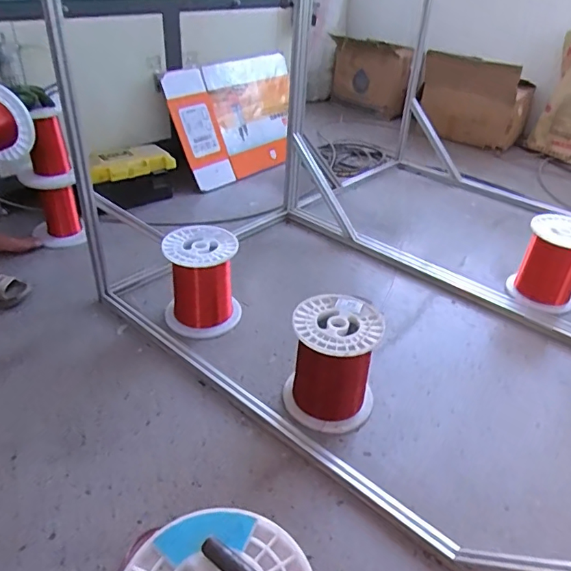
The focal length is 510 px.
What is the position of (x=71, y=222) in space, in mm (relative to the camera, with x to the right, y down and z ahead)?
(-734, -215, 1733)

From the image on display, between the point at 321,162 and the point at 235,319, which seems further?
the point at 321,162

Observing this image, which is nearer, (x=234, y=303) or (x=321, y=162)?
(x=234, y=303)

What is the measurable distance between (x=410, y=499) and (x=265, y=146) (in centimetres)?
173.3

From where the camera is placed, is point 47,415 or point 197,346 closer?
point 47,415

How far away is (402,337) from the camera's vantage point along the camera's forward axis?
1.412 meters

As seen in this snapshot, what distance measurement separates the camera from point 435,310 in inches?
59.72

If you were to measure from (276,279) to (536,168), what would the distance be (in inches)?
65.66

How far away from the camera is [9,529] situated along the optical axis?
89.5 cm

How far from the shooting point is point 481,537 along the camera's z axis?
0.948m

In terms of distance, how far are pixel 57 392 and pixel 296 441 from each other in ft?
1.848

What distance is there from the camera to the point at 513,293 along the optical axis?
1632 millimetres

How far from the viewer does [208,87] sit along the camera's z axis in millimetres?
2084

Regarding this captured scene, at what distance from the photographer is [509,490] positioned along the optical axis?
1.030m

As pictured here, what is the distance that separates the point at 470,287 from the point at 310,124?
151.7 centimetres

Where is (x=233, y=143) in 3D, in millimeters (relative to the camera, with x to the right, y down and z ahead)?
(-230, -624, 2220)

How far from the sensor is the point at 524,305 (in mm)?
1612

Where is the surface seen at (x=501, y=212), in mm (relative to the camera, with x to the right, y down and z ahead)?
(864, -292, 2022)

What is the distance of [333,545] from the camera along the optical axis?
3.013 feet

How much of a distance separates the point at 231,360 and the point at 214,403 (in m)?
0.169

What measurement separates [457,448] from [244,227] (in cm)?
103.7

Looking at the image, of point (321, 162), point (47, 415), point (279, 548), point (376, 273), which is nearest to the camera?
point (279, 548)

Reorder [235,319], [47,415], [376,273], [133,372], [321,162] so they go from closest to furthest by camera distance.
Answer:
[47,415], [133,372], [235,319], [376,273], [321,162]
